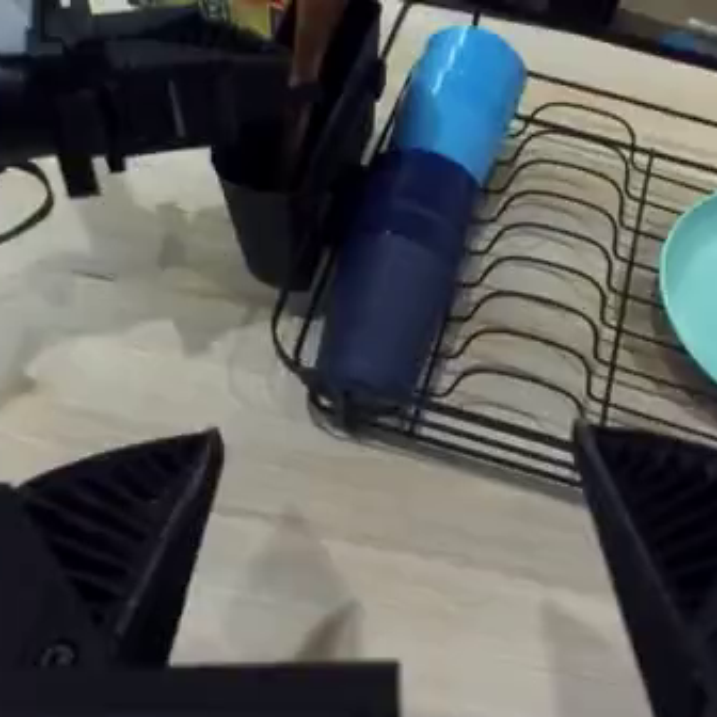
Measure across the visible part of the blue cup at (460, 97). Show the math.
Actual span: about 6.9 cm
Opposite edges: (409, 76), (510, 118)
Span in the image = sqrt((510 - 409)^2 + (118 - 76)^2) = 109 px
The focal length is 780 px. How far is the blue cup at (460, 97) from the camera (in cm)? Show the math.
Distance = focal length * actual span / span in the image = 780 * 6.9 / 109 = 49.4 cm
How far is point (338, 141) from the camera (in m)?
0.437
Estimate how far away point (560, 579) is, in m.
0.441
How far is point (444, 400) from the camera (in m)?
0.483
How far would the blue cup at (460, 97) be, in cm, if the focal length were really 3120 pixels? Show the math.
Distance = focal length * actual span / span in the image = 3120 * 6.9 / 109 = 197.5 cm
